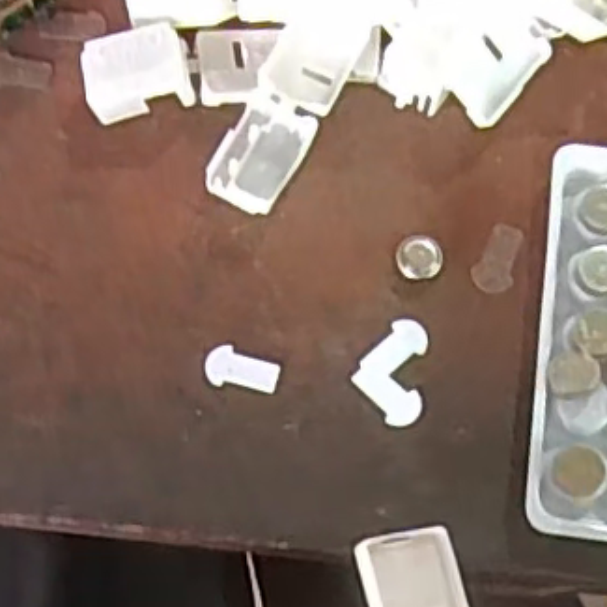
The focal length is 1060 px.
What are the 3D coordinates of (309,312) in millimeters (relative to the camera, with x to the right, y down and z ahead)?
(1, 2, 257)

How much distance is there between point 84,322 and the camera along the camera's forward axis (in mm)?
254

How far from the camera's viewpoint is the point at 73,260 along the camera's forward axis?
259 millimetres

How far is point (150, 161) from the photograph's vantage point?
0.27 meters

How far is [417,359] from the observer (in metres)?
0.25

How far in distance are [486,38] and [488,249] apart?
0.05 meters

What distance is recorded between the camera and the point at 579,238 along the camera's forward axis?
26.3 centimetres

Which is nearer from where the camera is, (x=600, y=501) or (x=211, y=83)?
(x=600, y=501)

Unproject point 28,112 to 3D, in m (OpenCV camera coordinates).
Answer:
(-0.071, -0.049, 0.273)

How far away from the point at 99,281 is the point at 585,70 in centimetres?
13.3

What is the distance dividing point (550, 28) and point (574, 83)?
0.049ft

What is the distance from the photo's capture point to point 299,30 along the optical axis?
0.880 ft

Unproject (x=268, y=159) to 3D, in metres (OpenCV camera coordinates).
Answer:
(-0.009, -0.036, 0.269)

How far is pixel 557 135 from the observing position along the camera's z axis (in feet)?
0.89

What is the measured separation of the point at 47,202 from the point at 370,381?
0.09 metres

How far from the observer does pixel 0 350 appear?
9.85 inches

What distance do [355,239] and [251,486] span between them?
0.216 feet

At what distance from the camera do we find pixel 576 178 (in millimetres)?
266

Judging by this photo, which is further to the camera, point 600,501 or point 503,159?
point 503,159

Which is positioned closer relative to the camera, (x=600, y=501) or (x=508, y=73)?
(x=600, y=501)

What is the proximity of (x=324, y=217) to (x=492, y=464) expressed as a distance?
72 millimetres
